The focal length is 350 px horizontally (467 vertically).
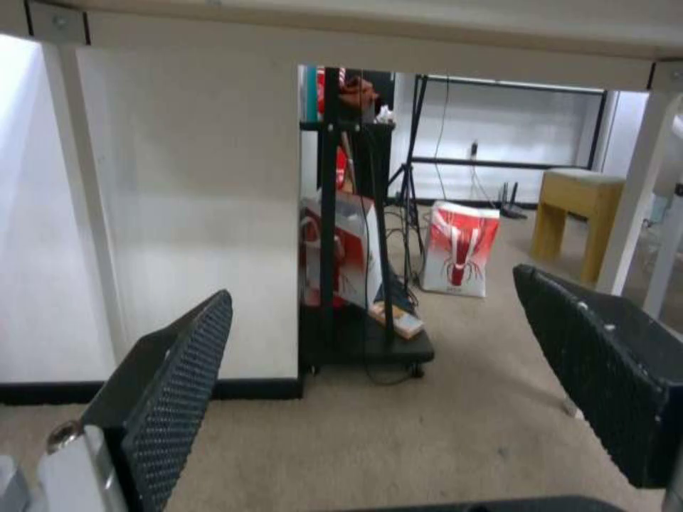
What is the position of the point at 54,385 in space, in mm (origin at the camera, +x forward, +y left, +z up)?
(892, 767, -246)

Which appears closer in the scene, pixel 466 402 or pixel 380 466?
pixel 380 466

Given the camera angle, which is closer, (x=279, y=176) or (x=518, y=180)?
(x=279, y=176)

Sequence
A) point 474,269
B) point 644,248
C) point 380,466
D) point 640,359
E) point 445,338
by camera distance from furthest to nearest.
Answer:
point 644,248, point 474,269, point 445,338, point 380,466, point 640,359

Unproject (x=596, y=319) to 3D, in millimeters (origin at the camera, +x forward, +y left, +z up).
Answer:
(83, -61, -11)

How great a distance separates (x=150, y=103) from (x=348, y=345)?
0.711 m

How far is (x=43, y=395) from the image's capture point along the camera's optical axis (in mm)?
896

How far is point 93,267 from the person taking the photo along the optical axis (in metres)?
0.731

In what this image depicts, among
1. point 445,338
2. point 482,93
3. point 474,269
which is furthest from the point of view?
point 482,93

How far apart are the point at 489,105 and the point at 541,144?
58.7 centimetres

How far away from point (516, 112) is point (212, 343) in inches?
133.97

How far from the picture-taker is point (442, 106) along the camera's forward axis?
2.892 meters

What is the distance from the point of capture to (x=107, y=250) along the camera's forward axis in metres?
0.762

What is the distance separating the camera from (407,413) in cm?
96.0

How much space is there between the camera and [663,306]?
1.629m

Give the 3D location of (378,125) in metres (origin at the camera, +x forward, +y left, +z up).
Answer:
(0.966, -0.096, 0.285)

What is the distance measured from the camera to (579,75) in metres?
0.706

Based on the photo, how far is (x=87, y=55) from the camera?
709 mm

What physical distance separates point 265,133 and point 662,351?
79.5 centimetres

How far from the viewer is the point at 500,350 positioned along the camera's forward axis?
1.252 meters

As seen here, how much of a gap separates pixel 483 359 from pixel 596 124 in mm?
2656

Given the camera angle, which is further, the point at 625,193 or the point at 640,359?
the point at 625,193

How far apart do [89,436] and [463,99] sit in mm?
3194
